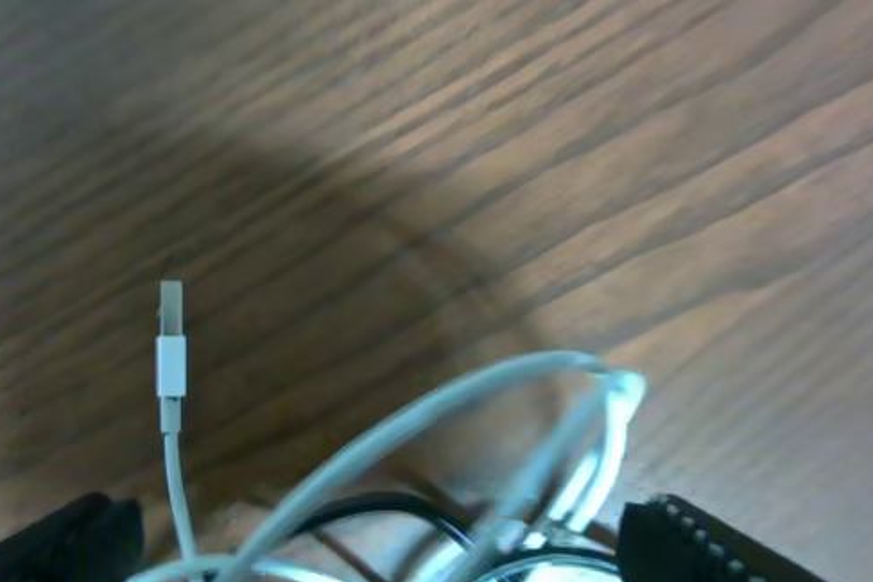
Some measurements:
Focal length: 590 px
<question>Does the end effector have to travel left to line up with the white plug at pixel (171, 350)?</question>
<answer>Yes.</answer>
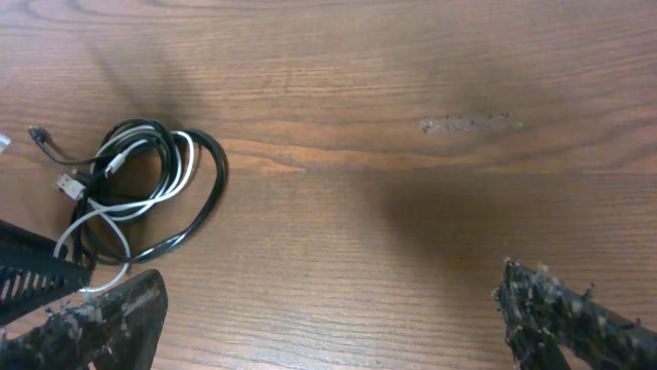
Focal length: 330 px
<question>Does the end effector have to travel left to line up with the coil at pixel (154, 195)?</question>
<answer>Yes.</answer>
